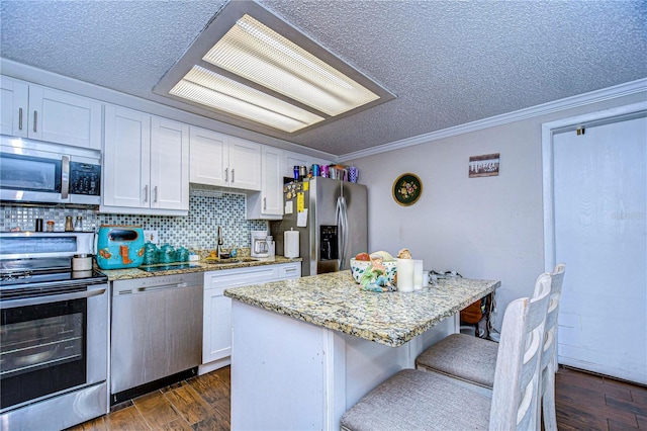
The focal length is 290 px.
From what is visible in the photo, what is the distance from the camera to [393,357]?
4.19ft

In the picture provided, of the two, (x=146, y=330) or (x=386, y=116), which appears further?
(x=386, y=116)

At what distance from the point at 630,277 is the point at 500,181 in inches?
46.2

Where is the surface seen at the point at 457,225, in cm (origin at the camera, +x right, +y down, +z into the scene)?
(139, 10, 297)

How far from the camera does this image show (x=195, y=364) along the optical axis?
232cm

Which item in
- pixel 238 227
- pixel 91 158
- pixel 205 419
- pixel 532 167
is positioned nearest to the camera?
pixel 205 419

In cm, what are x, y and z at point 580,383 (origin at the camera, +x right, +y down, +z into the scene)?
(196, 128, 218)

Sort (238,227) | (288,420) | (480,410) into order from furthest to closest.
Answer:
(238,227)
(288,420)
(480,410)

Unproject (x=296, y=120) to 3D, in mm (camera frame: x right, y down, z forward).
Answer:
(-241, -850, 2572)

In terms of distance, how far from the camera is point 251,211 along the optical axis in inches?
134

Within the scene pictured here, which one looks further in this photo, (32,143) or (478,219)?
(478,219)

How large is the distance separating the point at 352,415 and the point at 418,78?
1985 mm

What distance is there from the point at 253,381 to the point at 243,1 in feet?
5.56

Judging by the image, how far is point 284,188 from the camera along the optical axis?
346 cm

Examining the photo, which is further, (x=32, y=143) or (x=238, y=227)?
(x=238, y=227)

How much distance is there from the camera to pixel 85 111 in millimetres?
2125

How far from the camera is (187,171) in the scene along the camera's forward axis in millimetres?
2654

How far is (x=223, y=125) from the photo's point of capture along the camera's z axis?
2.77 metres

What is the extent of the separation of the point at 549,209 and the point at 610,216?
40 centimetres

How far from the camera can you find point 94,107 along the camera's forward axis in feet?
7.11

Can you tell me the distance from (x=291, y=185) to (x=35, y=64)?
7.24 ft

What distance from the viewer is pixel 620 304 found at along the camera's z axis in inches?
88.6

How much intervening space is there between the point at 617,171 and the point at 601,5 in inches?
60.8
